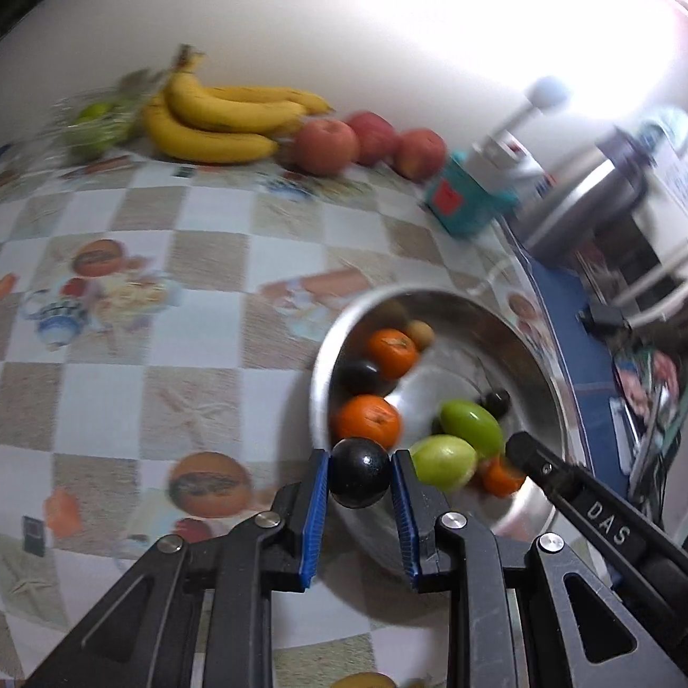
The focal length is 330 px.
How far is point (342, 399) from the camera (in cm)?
21.5
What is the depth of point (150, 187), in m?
0.23
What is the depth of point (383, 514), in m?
0.20
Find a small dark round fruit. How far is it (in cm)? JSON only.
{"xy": [360, 467], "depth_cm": 11.2}
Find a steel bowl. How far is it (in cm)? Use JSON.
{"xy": [475, 354], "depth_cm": 28.9}
